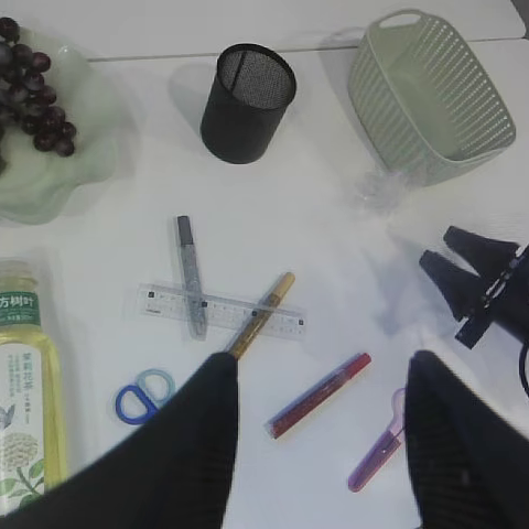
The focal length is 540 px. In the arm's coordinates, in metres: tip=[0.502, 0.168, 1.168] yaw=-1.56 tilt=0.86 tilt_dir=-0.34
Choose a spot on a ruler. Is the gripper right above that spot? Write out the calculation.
Ruler: at (157, 300)
Going straight down, the gripper lands at: (140, 462)
Offset right in the image ≈ -0.006 m, after correcting for the viewing angle (in raw pixels, the point is right of the landing spot)
Offset up in the image ≈ 0.141 m
Image right, in the arm's axes = (cos(yaw), sin(yaw)) = (cos(-1.56), sin(-1.56)) = (0.011, -1.000)
Image up, in the arm's axes = (-sin(yaw), cos(yaw)) = (1.000, 0.011)
Move = offset right * image right + offset up * image up = -0.006 * (0.011, -1.000) + 0.141 * (1.000, 0.011) = (0.141, 0.008) m
Target = tip + move = (0.502, 0.168) + (0.141, 0.008) = (0.643, 0.176) m
Distance to move = sqrt(0.141^2 + 0.008^2) = 0.141 m
Lined up (within 0.02 m)? 0.141 >= 0.02, so no
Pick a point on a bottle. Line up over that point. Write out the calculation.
Bottle: at (18, 435)
Going straight down, the gripper lands at: (140, 462)
Offset right in the image ≈ -0.092 m
Offset up in the image ≈ 0.013 m
Image right, in the arm's axes = (cos(yaw), sin(yaw)) = (cos(-1.56), sin(-1.56)) = (0.011, -1.000)
Image up, in the arm's axes = (-sin(yaw), cos(yaw)) = (1.000, 0.011)
Move = offset right * image right + offset up * image up = -0.092 * (0.011, -1.000) + 0.013 * (1.000, 0.011) = (0.012, 0.092) m
Target = tip + move = (0.502, 0.168) + (0.012, 0.092) = (0.514, 0.260) m
Distance to move = sqrt(0.012^2 + 0.092^2) = 0.093 m
Lined up to begin with (within 0.02 m)? 0.093 >= 0.02, so no
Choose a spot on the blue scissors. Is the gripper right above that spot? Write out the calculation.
Blue scissors: at (140, 390)
Going straight down, the gripper lands at: (140, 462)
Offset right in the image ≈ -0.009 m
Offset up in the image ≈ 0.058 m
Image right, in the arm's axes = (cos(yaw), sin(yaw)) = (cos(-1.56), sin(-1.56)) = (0.011, -1.000)
Image up, in the arm's axes = (-sin(yaw), cos(yaw)) = (1.000, 0.011)
Move = offset right * image right + offset up * image up = -0.009 * (0.011, -1.000) + 0.058 * (1.000, 0.011) = (0.058, 0.010) m
Target = tip + move = (0.502, 0.168) + (0.058, 0.010) = (0.560, 0.178) m
Distance to move = sqrt(0.058^2 + 0.010^2) = 0.059 m
Lined up (within 0.02 m)? 0.059 >= 0.02, so no
